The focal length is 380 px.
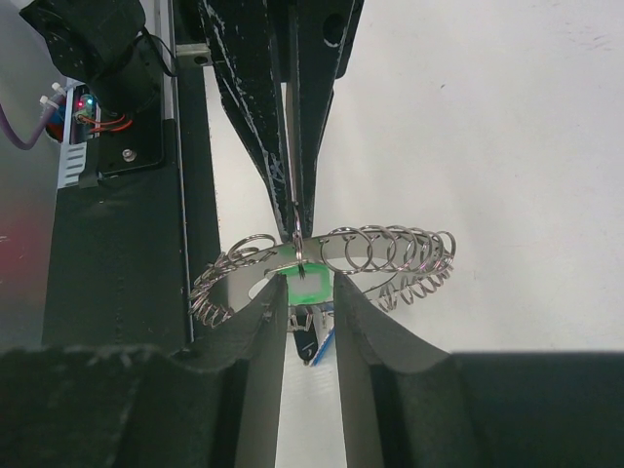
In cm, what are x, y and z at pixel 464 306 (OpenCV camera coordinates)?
(13.3, 5.9, 33.2)

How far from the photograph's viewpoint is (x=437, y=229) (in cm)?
36.2

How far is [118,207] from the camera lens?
385 millimetres

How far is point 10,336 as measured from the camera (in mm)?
340

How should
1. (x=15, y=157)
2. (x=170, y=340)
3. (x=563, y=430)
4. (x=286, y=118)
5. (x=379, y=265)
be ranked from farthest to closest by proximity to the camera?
(x=15, y=157) → (x=170, y=340) → (x=379, y=265) → (x=286, y=118) → (x=563, y=430)

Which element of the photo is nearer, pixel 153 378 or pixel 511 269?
pixel 153 378

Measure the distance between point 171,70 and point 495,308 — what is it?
17.37 inches

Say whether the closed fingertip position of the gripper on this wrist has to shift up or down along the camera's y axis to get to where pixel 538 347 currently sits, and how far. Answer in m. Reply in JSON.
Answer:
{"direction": "down", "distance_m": 0.073}

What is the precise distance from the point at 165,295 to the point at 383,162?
9.89 inches

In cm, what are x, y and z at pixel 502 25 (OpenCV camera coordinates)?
(23.4, -26.4, 46.5)

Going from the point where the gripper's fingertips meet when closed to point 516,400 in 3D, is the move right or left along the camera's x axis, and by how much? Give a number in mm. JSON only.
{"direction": "right", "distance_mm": 18}

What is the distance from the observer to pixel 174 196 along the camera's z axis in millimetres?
388

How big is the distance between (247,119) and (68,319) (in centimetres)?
29.8

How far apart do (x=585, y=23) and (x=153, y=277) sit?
0.574 metres

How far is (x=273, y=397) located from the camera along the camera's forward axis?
0.102 m

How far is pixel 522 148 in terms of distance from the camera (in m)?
0.393

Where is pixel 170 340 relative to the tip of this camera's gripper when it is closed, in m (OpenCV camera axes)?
(-0.123, 0.071, 0.180)

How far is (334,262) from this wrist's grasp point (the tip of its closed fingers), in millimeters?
23

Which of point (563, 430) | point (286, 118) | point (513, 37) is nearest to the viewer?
point (563, 430)

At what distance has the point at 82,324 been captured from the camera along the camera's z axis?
339 mm

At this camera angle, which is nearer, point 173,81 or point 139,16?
point 139,16

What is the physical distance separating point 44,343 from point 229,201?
0.209 meters

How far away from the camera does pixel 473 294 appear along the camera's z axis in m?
0.335

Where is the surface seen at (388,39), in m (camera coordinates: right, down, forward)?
(0.093, -0.246, 0.466)

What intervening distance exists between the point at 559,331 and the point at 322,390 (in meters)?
0.207

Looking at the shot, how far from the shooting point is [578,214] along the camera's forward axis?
0.362 meters
